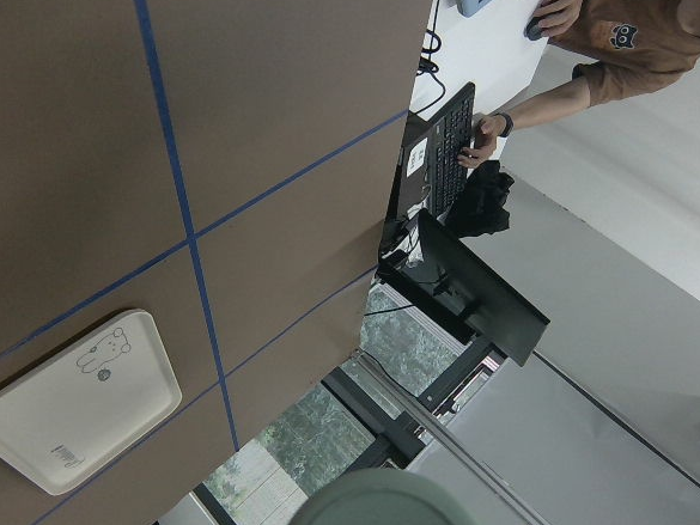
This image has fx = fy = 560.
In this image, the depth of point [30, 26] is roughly 38.2 cm.
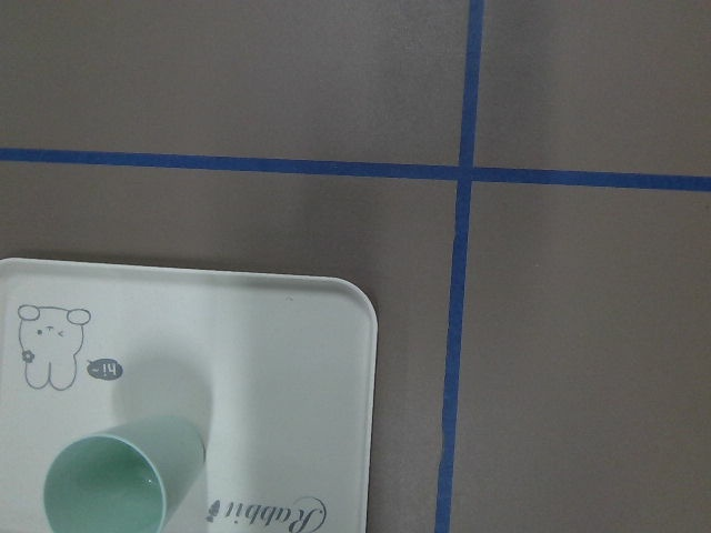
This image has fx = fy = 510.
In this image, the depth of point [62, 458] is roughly 32.2 cm.
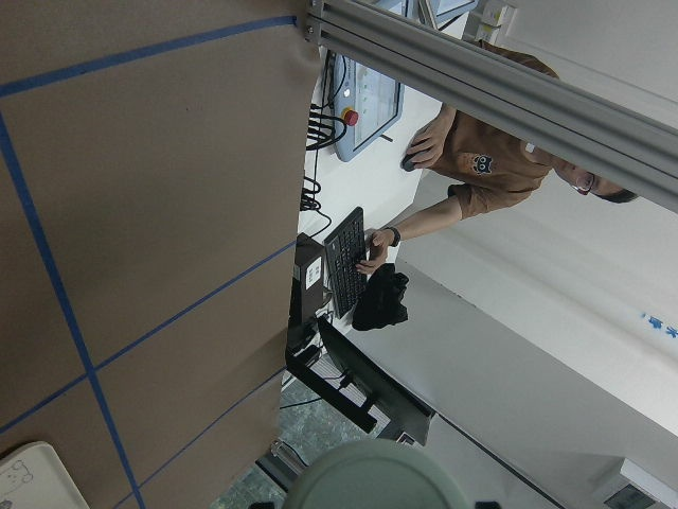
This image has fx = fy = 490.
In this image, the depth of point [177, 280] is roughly 68.9 cm.
